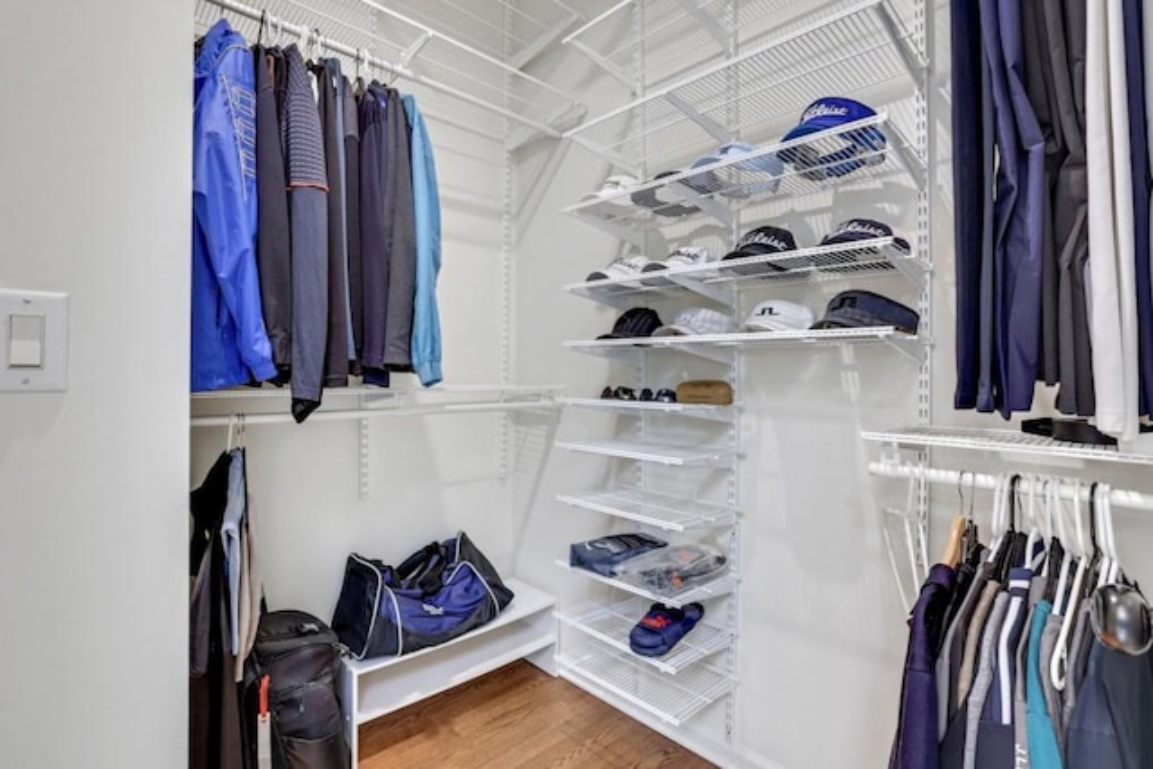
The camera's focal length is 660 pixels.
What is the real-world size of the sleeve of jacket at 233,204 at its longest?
0.67 m
